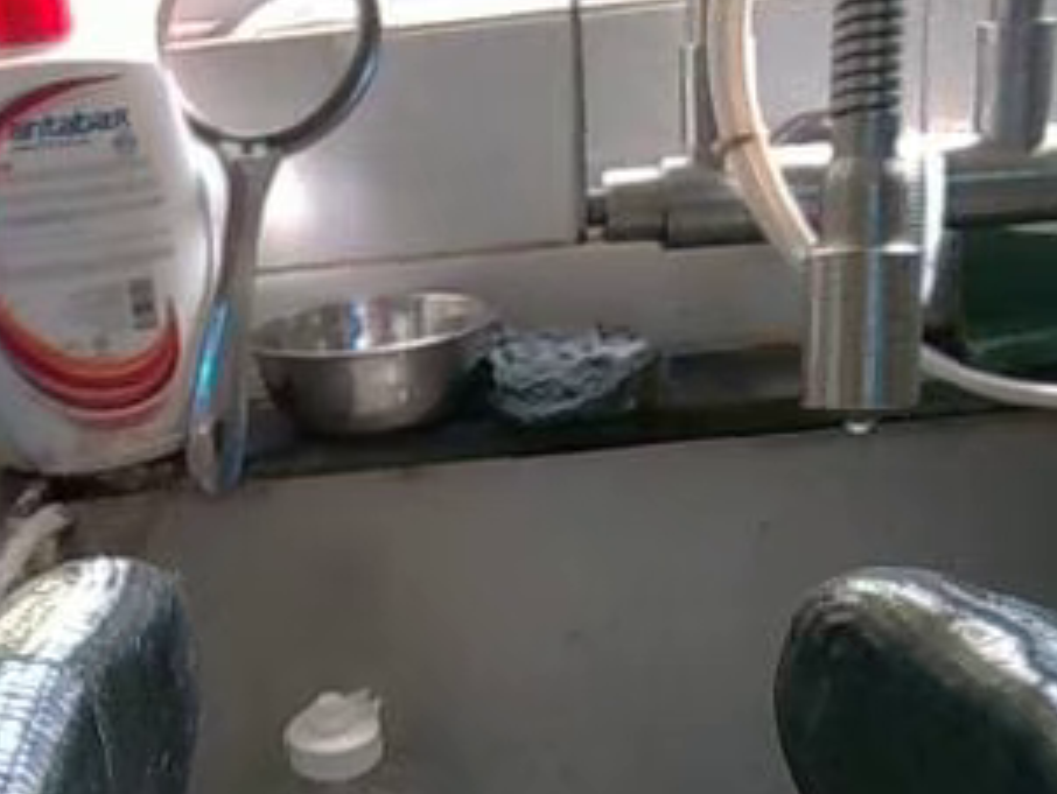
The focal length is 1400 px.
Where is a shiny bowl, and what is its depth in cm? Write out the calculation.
Position in the image: (365, 365)
Edges: (264, 378), (483, 351)
Size in the image = √((483 - 264)² + (378 - 351)²) = 221 px
Real size ≈ 7.6 cm
Depth = focal length · real size / size in the image = 1400 · 7.6 / 221 = 48.1 cm
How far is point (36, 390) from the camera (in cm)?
46.4
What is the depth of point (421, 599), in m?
0.493
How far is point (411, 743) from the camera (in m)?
0.513
